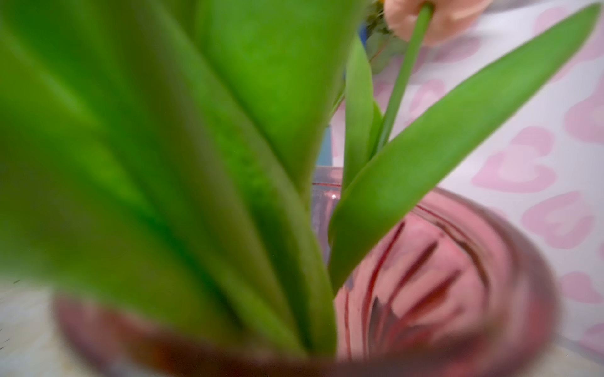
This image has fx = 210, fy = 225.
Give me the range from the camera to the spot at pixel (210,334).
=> Estimated at 5.9 cm.
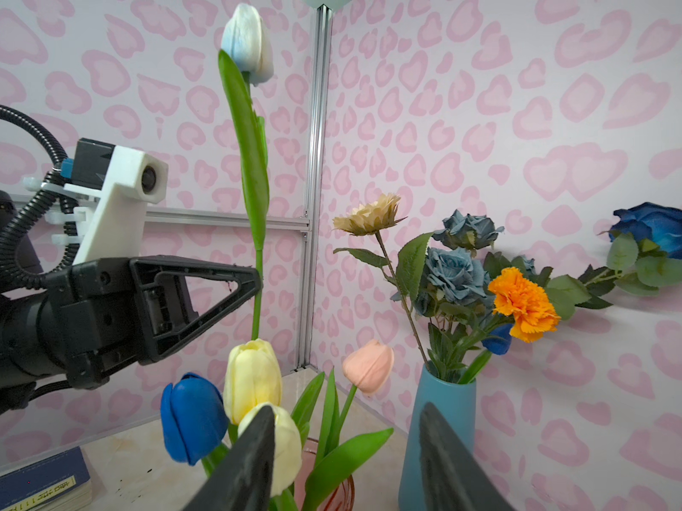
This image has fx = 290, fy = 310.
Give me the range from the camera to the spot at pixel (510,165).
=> Estimated at 47.7 cm.
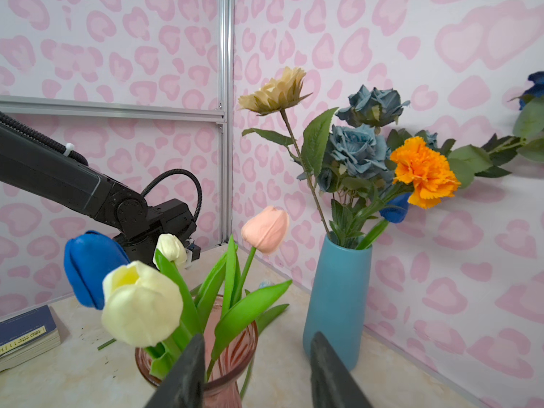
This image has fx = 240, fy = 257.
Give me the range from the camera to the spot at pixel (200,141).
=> Estimated at 75.9 cm.
